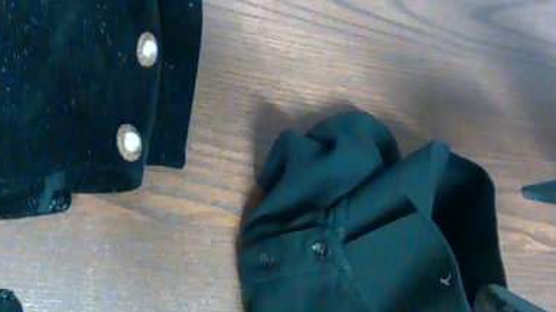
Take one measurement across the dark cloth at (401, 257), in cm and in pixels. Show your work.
True size ≈ 18.0 cm
Edge pixels: (239, 257), (500, 257)
Apparent size = 500 - 239 = 261 px
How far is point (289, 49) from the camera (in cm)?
43.0
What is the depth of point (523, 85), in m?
0.485
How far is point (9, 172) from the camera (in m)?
0.287
